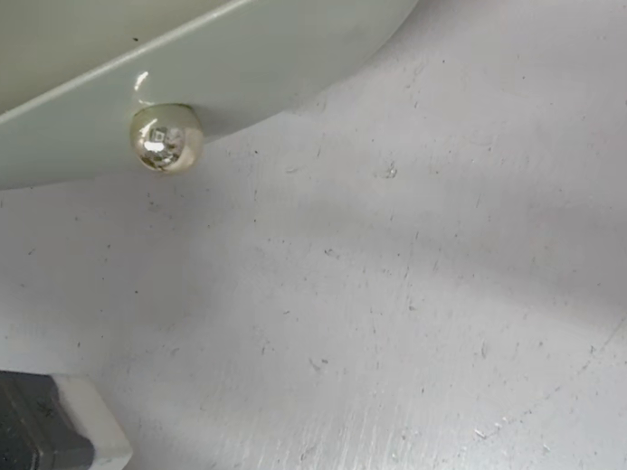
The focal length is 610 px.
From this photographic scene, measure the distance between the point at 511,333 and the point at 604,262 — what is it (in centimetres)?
3.7

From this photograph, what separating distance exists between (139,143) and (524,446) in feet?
0.503

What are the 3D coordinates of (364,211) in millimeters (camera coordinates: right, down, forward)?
(20, -9, 227)

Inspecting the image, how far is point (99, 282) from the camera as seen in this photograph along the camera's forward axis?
27.7 cm

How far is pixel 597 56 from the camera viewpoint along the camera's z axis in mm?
195

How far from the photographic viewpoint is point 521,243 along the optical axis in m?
0.204

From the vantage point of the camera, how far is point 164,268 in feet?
0.863

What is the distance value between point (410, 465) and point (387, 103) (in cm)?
12.2

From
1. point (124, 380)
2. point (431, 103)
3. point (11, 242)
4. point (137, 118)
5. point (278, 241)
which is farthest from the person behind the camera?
point (11, 242)

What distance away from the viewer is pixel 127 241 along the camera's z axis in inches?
10.67

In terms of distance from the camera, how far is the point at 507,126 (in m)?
0.207

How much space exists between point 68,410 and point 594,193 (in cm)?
17.9

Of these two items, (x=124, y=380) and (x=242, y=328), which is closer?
(x=242, y=328)

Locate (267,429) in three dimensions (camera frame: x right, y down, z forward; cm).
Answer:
(-1.7, 7.0, 24.1)

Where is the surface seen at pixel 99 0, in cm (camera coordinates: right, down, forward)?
(-8.9, -9.3, 25.3)

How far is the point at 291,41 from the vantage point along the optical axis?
166mm

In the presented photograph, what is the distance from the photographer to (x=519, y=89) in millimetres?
205

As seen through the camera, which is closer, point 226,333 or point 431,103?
point 431,103

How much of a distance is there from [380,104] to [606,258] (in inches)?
3.63

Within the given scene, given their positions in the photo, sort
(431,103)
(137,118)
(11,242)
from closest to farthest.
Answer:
(137,118) < (431,103) < (11,242)

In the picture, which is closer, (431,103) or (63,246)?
(431,103)

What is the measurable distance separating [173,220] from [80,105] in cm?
9.8

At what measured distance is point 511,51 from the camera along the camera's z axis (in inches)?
8.12
